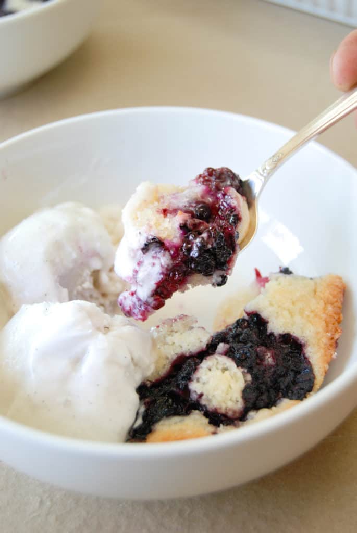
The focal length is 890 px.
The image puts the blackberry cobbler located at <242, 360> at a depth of 28.6 centimetres.
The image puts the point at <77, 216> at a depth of 34.4 centimetres.
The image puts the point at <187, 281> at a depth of 30.2 centimetres.
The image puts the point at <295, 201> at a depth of 34.9 centimetres.
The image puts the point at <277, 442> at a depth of 24.4 centimetres.
